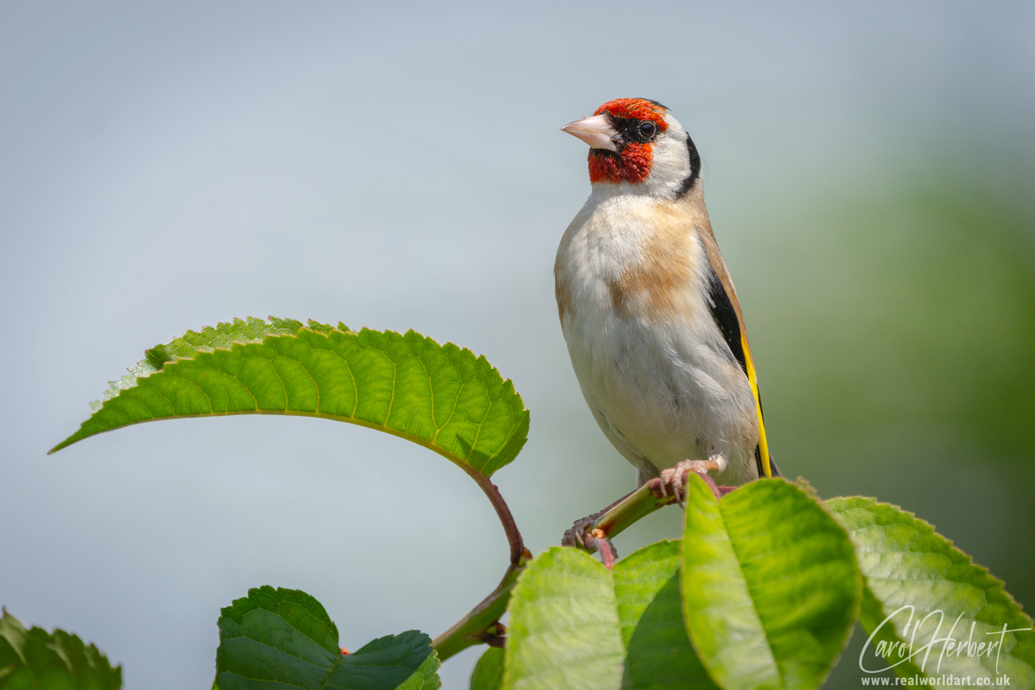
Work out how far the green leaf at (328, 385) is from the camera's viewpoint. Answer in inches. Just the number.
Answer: 8.8
